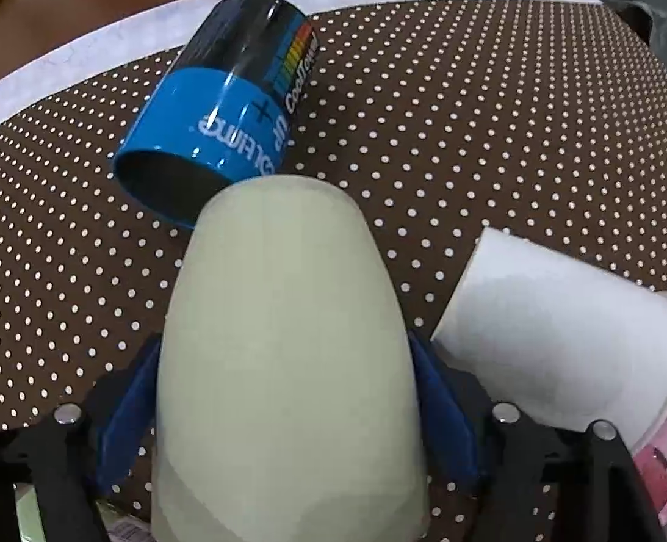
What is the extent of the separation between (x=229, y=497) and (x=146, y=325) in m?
0.109

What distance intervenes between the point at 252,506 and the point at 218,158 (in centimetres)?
10.4

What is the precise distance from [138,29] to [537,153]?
1.031 feet

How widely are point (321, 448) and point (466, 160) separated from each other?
16.5 cm

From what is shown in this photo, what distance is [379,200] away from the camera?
177 mm

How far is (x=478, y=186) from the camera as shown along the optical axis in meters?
0.181

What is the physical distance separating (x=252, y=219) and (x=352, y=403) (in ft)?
0.186

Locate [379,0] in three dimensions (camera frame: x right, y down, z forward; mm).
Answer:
(44, -214, 243)

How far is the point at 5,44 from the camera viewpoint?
253 millimetres

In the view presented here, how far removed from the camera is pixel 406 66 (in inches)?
8.31

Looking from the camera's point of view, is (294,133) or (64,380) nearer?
(64,380)

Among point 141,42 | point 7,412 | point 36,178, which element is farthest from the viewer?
point 141,42

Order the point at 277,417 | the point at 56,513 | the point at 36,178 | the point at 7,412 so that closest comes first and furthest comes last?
the point at 56,513 → the point at 277,417 → the point at 7,412 → the point at 36,178

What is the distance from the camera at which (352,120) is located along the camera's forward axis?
0.637 feet

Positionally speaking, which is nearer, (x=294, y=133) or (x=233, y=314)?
(x=233, y=314)

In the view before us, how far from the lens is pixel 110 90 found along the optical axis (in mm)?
207

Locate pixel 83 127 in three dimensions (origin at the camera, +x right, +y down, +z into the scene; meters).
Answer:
(-0.163, -0.093, 0.194)

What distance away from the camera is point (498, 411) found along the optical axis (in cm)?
7.9

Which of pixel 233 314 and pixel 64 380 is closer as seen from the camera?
pixel 233 314

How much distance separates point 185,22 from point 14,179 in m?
0.180

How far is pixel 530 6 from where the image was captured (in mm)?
257

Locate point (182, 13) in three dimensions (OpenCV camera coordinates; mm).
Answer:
(-121, -215, 240)

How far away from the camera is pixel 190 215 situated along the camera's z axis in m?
0.166
